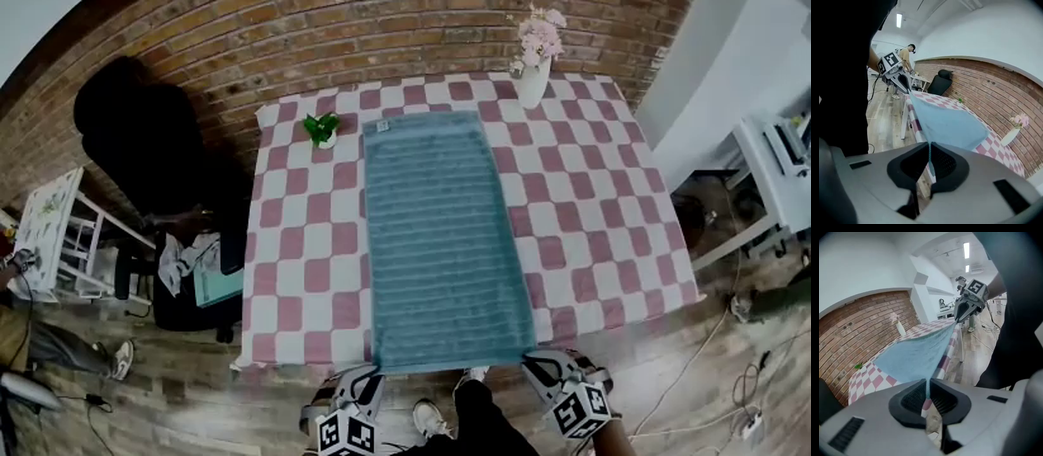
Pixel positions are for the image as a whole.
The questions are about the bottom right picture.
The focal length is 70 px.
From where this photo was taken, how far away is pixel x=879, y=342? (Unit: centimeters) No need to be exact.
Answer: 69 cm
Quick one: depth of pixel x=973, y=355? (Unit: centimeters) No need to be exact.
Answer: 111 cm
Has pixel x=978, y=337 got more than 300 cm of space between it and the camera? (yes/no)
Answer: no
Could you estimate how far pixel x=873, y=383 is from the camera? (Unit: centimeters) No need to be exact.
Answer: 24 cm
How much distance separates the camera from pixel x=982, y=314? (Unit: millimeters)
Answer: 2806 mm
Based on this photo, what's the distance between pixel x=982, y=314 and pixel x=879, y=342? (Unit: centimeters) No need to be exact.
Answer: 420 cm
